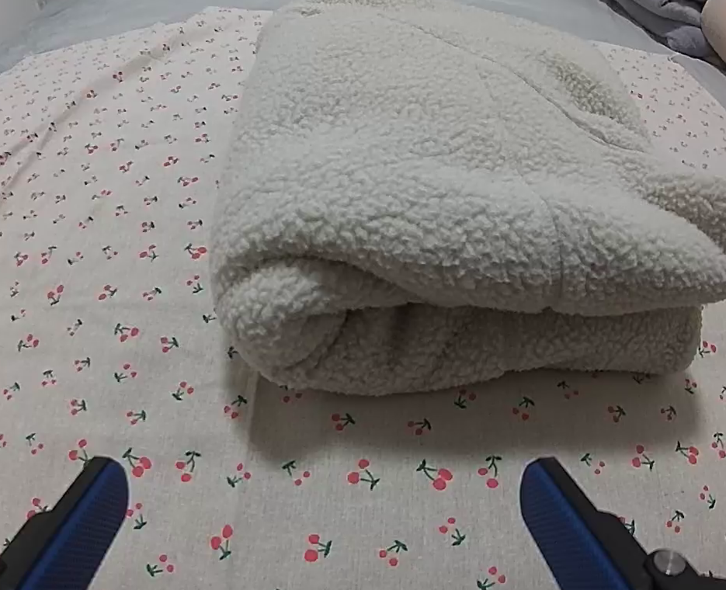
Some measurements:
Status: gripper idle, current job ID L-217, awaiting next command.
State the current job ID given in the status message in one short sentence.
The current job ID is L-217.

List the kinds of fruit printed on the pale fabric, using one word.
Cherries

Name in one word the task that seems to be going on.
Folding

camera to the fleece garment near 460,204 distance pls
In centimetres, please.
18.0 centimeters.

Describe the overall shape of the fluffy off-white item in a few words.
Roughly rectangular with rounded edges

